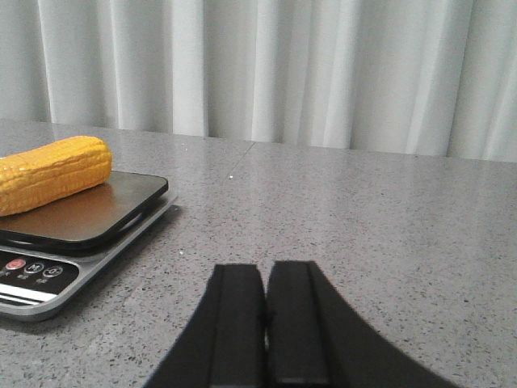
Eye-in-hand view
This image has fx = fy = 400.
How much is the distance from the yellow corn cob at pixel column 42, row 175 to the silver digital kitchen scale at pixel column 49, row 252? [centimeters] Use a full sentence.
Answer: Going straight from the yellow corn cob at pixel column 42, row 175 to the silver digital kitchen scale at pixel column 49, row 252 covers 6.7 centimeters.
